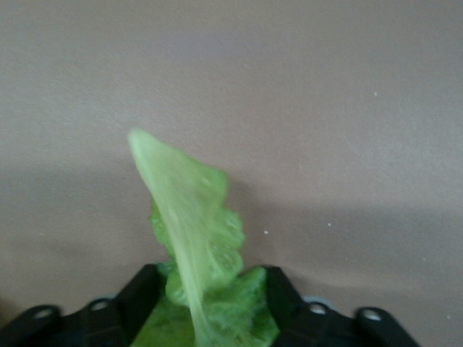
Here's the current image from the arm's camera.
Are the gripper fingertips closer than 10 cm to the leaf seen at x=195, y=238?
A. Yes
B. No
A
